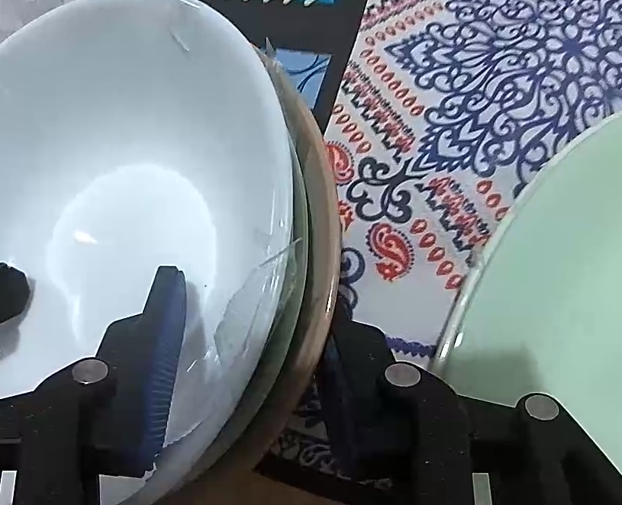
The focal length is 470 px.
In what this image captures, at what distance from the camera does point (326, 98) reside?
0.167 m

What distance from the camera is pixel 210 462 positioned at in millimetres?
88

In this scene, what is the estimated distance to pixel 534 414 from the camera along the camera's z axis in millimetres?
75

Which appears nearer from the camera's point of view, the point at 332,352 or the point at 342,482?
the point at 332,352

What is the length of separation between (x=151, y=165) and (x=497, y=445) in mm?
124

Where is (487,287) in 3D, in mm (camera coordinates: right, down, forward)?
(42, 9, 107)

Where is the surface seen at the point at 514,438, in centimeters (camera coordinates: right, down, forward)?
(3.7, 3.4, 7.5)

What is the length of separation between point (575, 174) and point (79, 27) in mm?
148

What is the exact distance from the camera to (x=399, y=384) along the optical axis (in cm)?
8.2

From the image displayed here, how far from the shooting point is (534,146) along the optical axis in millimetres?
136

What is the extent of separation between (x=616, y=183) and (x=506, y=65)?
0.206ft

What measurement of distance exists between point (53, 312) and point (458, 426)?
0.129m

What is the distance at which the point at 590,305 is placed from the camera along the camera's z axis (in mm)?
114

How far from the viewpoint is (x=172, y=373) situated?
9.0 cm

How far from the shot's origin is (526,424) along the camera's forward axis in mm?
73

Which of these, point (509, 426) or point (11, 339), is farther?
point (11, 339)

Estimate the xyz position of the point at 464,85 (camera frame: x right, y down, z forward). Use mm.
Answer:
(56, -56, 154)

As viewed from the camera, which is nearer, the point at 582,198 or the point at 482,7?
the point at 582,198

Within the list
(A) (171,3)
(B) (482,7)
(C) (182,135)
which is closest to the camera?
(A) (171,3)

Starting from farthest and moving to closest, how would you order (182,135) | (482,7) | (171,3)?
(482,7) → (182,135) → (171,3)

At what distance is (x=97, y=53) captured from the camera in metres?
0.123

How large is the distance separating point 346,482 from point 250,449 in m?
0.046

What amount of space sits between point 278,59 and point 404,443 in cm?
15.3
